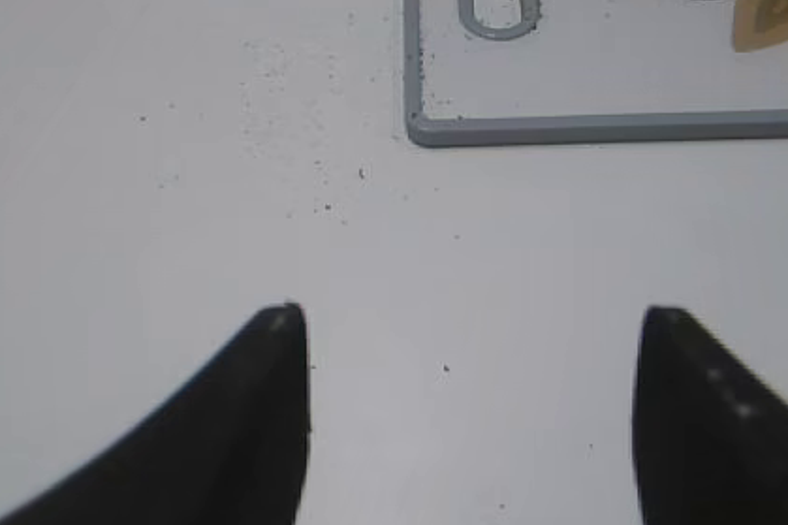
(1) How far do I shift left or right to line up with the cutting board at (x=647, y=34)? I need it in cm.
Solution: 8.9 centimeters to the right
(2) Along the approach direction, how far must the gripper still advance to reach the cutting board at (x=647, y=34)? I need it in cm.
Solution: 33.4 centimeters
